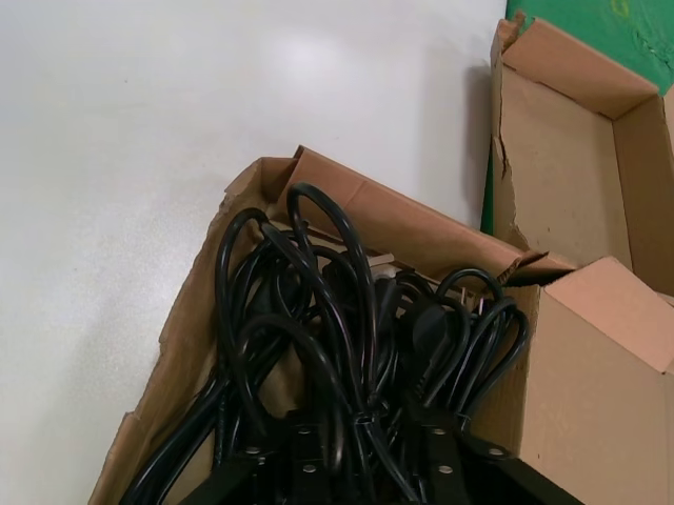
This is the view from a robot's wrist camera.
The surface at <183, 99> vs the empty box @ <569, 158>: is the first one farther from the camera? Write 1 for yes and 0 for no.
0

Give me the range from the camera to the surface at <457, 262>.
30.2 cm

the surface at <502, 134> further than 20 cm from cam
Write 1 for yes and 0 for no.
1

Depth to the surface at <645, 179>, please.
41.9 cm

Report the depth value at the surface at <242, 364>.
21.7 cm

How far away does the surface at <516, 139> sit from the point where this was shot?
39.7 cm

